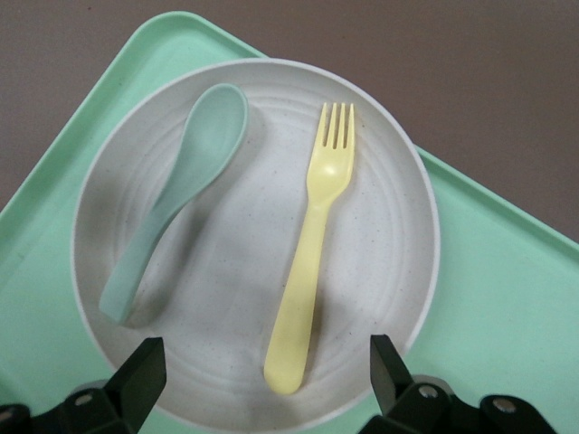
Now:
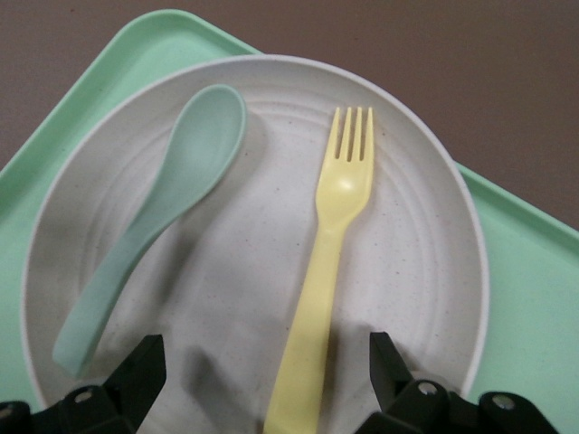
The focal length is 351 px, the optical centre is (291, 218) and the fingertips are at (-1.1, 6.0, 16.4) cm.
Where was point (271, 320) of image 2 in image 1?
[270, 279]
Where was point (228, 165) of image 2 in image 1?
[233, 153]
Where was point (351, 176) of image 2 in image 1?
[336, 162]
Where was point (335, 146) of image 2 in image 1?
[323, 135]
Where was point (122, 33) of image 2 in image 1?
[138, 33]
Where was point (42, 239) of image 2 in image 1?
[83, 215]
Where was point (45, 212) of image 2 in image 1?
[85, 193]
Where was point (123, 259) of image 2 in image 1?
[151, 232]
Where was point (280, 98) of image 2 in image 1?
[276, 93]
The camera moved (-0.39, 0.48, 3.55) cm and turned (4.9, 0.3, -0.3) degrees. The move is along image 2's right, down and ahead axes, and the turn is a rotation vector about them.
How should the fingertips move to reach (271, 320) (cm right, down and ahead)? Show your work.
In image 1: (270, 279)
Lens distortion: small
Corrected for the turn = (270, 279) rotated by (-4.9, -0.3, 0.3) degrees = (267, 310)
Parallax in y = 310 - 320 = -10 px
Pixels from centre = 310 - 218 = 92 px
Depth = (focal length × move down - pixels from centre × move ahead) / parallax = (351 × 0.48 - 92 × 3.55) / (-10) = (168.48 - 326.6) / (-10) = -158.12 / (-10) = 15.8 cm
Right of the camera = (x - centre x) × depth / focal length = (271 - 291) × 15.8 / 351 = -0.9 cm
Down from the camera = (y - centre y) × depth / focal length = (320 - 218) × 15.8 / 351 = 4.6 cm
Offset = (right, down, depth) - fingertips = (-0.9, 4.6, 15.8) - (-1.1, 6.0, 16.4) = (0.2, -1.4, -0.6) cm
Between the fingers? maybe
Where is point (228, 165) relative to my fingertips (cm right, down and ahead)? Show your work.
In image 1: (233, 153)
Lens distortion: small
Corrected for the turn = (233, 153) rotated by (-4.9, -0.3, 0.3) degrees = (232, 183)
Parallax in y = 183 - 165 = 18 px
Pixels from centre = 183 - 218 = -35 px
Depth = (focal length × move down - pixels from centre × move ahead) / parallax = (351 × 0.48 - (-35) × 3.55) / 18 = (168.48 - (-124.25)) / 18 = 292.73 / 18 = 16.3 cm
Right of the camera = (x - centre x) × depth / focal length = (228 - 291) × 16.3 / 351 = -2.9 cm
Down from the camera = (y - centre y) × depth / focal length = (165 - 218) × 16.3 / 351 = -2.5 cm
Offset = (right, down, depth) - fingertips = (-2.9, -2.5, 16.3) - (-1.1, 6.0, 16.4) = (-1.8, -8.5, -0.1) cm
Between the fingers? no
